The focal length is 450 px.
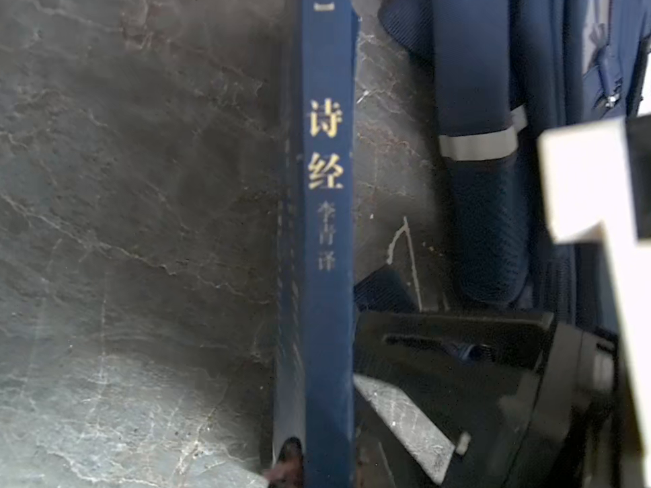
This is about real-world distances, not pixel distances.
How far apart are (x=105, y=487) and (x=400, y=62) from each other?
8.19 inches

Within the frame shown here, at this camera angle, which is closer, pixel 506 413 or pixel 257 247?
pixel 506 413

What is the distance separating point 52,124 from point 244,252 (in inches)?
2.90

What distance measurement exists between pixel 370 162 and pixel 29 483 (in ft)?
0.55

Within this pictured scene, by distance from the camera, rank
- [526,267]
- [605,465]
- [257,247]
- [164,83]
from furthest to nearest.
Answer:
[526,267], [257,247], [164,83], [605,465]

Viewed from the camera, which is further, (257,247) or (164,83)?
(257,247)

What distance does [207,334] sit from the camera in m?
0.17

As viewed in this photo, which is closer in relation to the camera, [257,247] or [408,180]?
[257,247]

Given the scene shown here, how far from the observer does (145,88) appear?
0.481ft

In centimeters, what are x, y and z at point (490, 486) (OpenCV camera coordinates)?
(4.8, 6.6, 13.5)

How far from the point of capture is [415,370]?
0.16m

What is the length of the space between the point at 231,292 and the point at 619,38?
295 mm

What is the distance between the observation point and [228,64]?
0.542ft

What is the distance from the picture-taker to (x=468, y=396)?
0.469ft

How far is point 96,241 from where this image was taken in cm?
13.9

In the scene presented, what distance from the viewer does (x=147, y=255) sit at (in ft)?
0.49

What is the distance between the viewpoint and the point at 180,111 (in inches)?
6.08

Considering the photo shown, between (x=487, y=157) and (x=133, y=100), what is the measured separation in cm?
13.8

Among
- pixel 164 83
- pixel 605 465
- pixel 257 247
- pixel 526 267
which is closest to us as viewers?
pixel 605 465

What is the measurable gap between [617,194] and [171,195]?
13.5 cm

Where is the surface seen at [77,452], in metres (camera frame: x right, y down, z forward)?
(-0.073, 0.057, 0.139)

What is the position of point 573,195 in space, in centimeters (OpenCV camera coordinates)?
(6.8, -1.3, 12.2)

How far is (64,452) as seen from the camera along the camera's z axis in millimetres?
137
